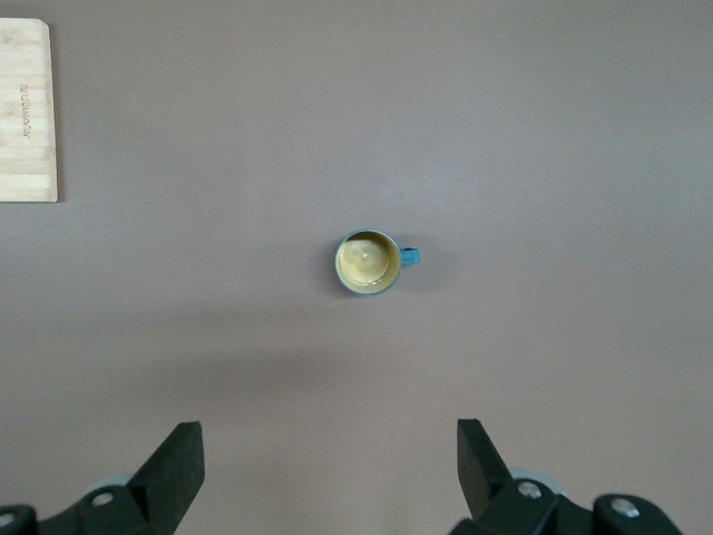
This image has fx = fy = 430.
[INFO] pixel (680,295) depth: 63.5 centimetres
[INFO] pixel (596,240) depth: 62.6 centimetres
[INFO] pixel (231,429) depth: 62.9 centimetres
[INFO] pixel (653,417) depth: 64.7 centimetres
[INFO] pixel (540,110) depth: 61.0 centimetres
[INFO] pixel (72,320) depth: 61.1 centimetres
